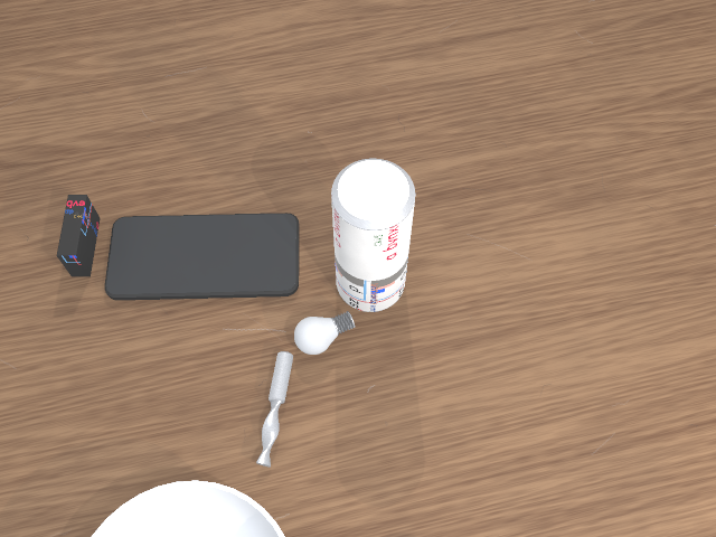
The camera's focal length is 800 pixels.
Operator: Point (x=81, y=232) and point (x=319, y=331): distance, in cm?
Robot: Around 19.6 cm
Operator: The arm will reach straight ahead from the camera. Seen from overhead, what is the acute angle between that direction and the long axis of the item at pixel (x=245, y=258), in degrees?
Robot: Around 89°
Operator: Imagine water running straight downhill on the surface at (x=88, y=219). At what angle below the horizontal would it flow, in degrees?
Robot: Around 90°
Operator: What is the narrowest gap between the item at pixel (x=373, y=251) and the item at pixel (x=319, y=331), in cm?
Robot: Around 0.9 cm
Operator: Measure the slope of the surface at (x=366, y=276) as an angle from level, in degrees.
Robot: Around 90°
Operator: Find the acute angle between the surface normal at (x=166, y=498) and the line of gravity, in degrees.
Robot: Around 66°
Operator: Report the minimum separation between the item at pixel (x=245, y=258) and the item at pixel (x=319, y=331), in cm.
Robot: Around 2.9 cm
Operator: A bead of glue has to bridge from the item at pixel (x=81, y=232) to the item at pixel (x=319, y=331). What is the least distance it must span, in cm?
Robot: Around 16.9 cm
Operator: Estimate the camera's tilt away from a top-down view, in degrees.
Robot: Around 27°
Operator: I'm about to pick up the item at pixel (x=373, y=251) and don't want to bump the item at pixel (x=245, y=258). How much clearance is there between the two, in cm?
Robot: Around 2.9 cm
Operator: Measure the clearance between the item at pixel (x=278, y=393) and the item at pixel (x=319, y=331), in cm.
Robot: Around 0.7 cm
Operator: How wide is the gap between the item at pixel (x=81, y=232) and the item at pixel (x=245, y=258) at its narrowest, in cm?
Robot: Around 1.3 cm
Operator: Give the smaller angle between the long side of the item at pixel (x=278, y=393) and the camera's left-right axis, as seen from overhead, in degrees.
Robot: Around 82°
